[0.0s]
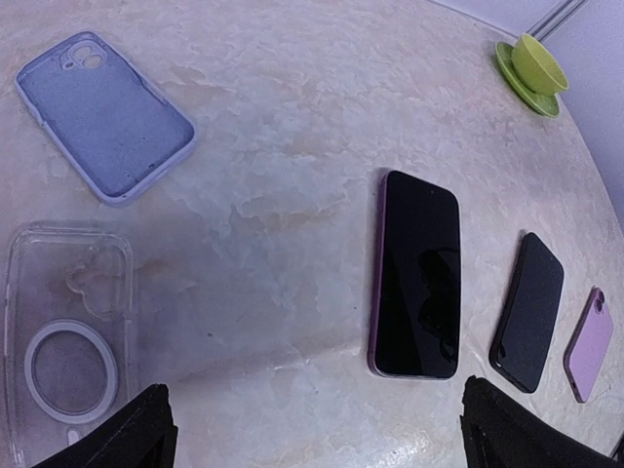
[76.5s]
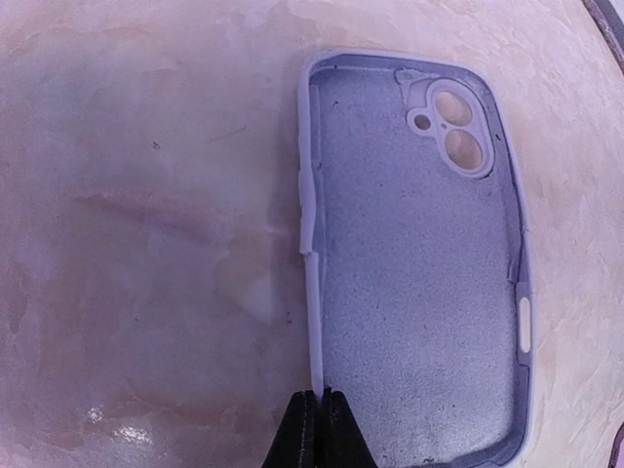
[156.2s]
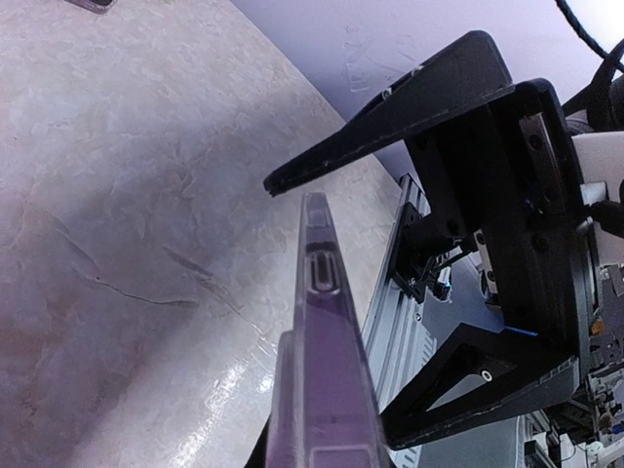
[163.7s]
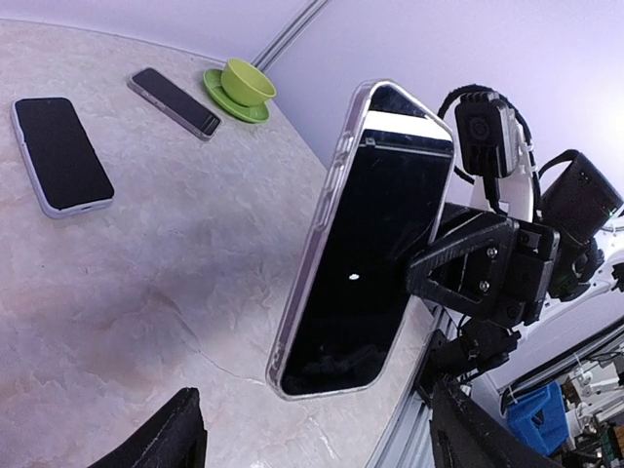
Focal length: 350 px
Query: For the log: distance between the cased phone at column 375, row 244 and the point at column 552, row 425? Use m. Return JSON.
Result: {"estimate_m": 0.864}
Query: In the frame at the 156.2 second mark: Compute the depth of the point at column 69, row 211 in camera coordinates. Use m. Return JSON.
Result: {"estimate_m": 0.183}
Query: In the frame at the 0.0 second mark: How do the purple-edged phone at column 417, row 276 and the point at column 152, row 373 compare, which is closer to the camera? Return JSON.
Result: {"estimate": "point at column 152, row 373"}
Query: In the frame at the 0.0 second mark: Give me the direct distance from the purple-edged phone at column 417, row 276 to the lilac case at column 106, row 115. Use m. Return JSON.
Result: {"estimate_m": 0.236}
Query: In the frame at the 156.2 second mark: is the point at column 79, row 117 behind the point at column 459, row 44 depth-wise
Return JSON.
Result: {"estimate": true}
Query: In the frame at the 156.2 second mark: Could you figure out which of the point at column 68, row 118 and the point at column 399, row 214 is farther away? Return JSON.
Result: {"estimate": "point at column 399, row 214"}
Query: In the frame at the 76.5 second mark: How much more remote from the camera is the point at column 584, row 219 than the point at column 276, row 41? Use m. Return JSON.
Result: {"estimate_m": 0.038}
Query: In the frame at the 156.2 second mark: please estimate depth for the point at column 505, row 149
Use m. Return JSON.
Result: {"estimate_m": 0.108}
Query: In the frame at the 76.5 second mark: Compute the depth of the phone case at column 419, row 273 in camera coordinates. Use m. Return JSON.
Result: {"estimate_m": 0.105}
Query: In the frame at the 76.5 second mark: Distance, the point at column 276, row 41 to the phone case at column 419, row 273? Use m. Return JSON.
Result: {"estimate_m": 0.095}
